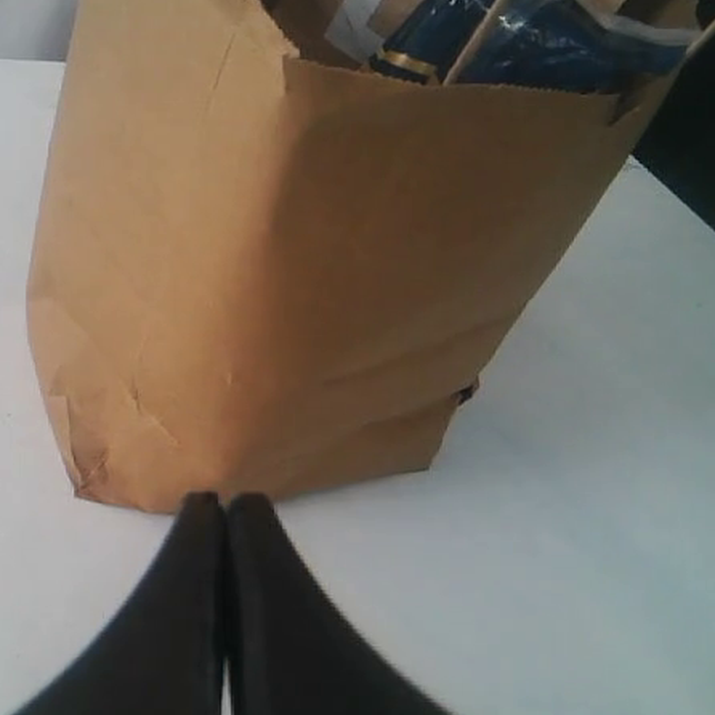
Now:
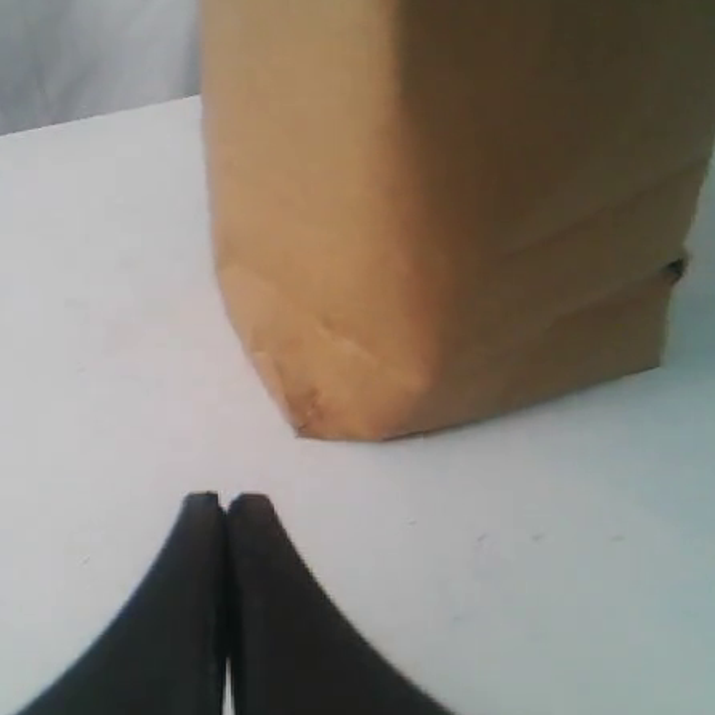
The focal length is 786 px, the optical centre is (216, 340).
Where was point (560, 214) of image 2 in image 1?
[377, 348]
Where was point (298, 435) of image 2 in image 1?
[77, 493]
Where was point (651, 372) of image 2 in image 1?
[421, 473]
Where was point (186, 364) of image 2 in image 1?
out of view
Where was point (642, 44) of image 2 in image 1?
[486, 218]
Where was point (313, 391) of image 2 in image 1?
[103, 451]
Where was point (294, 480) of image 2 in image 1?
[65, 541]
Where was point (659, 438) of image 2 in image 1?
[413, 546]
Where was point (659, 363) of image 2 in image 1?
[429, 466]
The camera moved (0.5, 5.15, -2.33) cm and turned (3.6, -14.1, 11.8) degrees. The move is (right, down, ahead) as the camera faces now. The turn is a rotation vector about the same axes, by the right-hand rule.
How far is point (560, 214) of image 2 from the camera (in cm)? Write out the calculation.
Same point in image 1: (377, 348)
Lens distortion: small
With the camera's turn undone = (377, 348) rotated by (-3.6, 14.1, -11.8) degrees = (596, 343)
Disparity in y = 343 - 214 = 129 px
Pixels from centre = 343 - 340 = 3 px
Depth = (focal length * move down - pixels from centre * move ahead) / disparity = (786 * 5.15 - 3 * (-2.33)) / 129 = (4047.9 - (-6.99)) / 129 = 4054.89 / 129 = 31.4 cm
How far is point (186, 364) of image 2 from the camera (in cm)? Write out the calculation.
Same point in image 1: out of view, so can't triangulate
Depth ≈ 46.2 cm
